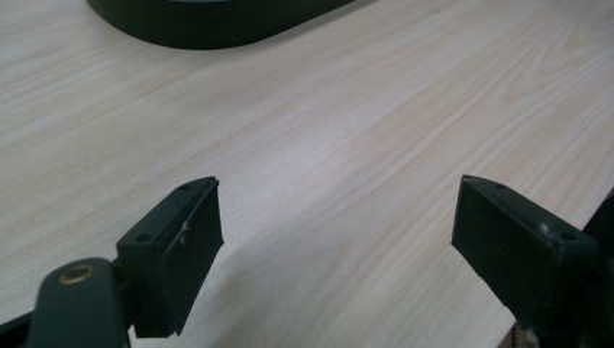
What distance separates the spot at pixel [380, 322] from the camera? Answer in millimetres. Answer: 127 millimetres
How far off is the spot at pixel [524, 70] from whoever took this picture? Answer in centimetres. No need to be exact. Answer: 20 centimetres
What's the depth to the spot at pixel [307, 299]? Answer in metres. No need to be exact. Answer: 0.13 metres
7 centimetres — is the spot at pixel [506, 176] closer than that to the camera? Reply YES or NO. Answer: NO
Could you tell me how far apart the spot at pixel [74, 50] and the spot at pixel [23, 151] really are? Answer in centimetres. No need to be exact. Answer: 6 centimetres
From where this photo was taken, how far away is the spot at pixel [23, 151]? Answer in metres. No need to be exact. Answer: 0.14 metres
